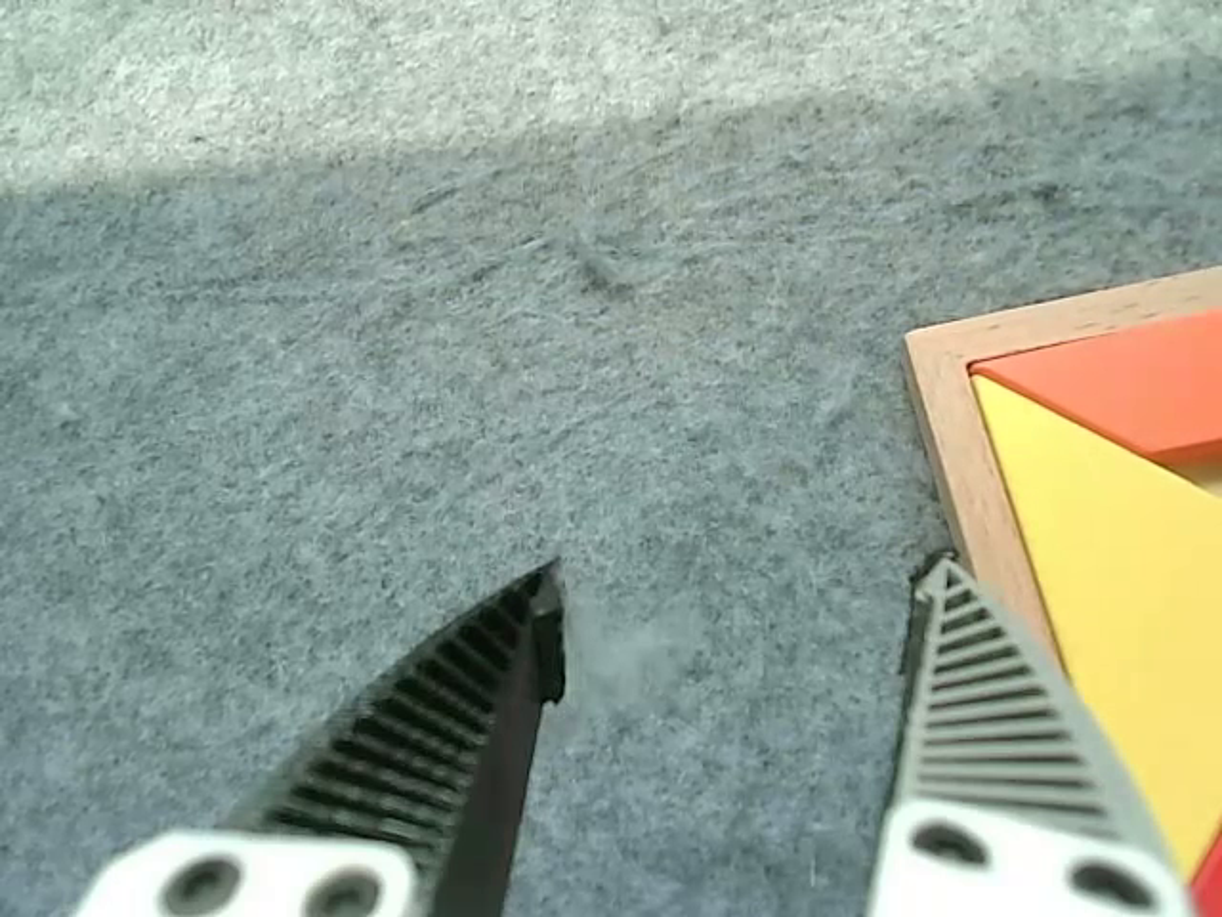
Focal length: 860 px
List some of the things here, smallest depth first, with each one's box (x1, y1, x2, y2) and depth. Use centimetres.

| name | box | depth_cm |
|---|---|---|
| yellow triangle block | [974, 376, 1222, 877] | 15.1 |
| wooden puzzle tray | [905, 267, 1222, 902] | 15.8 |
| red puzzle block | [972, 309, 1222, 464] | 15.9 |

